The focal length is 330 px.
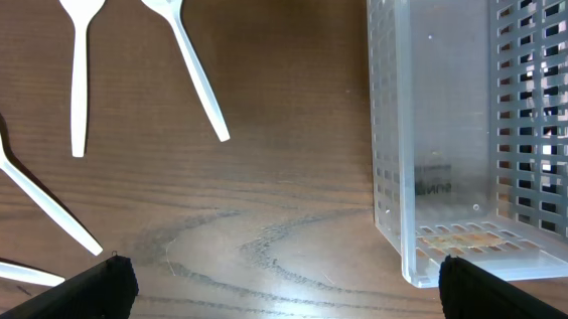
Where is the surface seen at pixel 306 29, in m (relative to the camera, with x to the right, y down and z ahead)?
(0.019, -0.107, 0.268)

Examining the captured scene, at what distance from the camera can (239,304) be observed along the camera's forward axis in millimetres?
279

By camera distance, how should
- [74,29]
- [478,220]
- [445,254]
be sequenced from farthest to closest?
[478,220], [74,29], [445,254]

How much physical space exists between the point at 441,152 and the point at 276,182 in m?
0.145

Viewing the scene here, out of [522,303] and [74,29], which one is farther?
[74,29]

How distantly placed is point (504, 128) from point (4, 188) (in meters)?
0.412

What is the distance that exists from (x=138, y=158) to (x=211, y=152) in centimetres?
6.0

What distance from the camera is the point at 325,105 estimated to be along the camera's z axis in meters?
0.273

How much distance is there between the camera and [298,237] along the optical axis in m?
0.279

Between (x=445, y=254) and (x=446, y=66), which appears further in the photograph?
(x=446, y=66)

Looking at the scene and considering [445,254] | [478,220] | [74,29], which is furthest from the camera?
[478,220]

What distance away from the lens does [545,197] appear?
0.238 meters

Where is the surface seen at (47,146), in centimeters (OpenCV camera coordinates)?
(-18.9, -1.0, 25.9)

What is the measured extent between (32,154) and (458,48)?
14.24 inches

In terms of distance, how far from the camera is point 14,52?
0.829 ft

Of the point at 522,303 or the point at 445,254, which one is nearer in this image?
the point at 522,303

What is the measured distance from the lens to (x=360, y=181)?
0.279 m

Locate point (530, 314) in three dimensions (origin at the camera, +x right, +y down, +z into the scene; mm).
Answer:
(46, 29, 61)

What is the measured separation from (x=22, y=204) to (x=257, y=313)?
21.2cm

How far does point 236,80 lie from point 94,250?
18.2 cm

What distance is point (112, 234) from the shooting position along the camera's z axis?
268 millimetres

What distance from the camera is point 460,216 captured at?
0.287 meters

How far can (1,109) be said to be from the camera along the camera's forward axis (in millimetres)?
255
